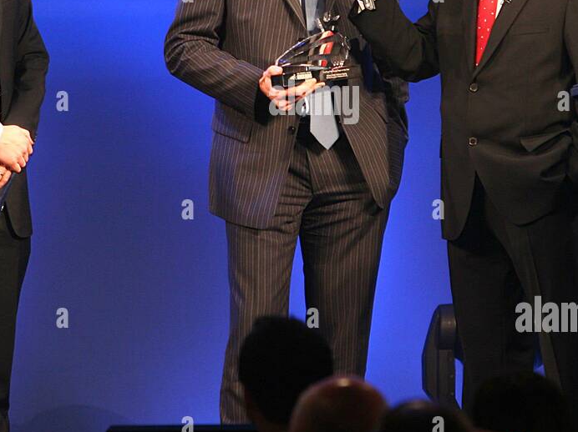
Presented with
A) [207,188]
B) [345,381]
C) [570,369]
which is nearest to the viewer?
[345,381]

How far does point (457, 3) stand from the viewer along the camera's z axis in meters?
8.39

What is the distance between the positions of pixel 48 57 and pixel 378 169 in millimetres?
1072

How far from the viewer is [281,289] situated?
833 cm

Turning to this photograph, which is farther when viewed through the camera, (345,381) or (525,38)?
(525,38)

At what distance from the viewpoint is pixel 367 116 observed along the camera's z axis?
836 centimetres

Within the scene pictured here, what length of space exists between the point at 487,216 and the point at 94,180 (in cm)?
285

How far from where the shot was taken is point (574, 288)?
25.9ft

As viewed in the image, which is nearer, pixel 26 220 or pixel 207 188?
pixel 26 220

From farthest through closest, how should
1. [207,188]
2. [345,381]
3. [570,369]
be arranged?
[207,188]
[570,369]
[345,381]

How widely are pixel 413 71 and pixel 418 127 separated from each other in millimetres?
2226

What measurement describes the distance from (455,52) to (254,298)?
36.4 inches

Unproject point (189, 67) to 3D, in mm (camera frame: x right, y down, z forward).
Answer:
(-290, -432, 8268)

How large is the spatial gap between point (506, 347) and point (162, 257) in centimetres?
280

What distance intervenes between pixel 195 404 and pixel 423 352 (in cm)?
110

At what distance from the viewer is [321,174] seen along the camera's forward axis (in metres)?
8.31

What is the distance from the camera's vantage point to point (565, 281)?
7864 millimetres

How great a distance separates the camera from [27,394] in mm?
10655

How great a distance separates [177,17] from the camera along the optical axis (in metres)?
8.48

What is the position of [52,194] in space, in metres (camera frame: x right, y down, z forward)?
(-0.88, -0.08, 10.60)

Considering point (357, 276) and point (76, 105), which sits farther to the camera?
point (76, 105)

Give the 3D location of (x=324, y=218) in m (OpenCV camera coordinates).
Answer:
(0.10, 0.01, 8.41)

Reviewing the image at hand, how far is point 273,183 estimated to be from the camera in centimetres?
824
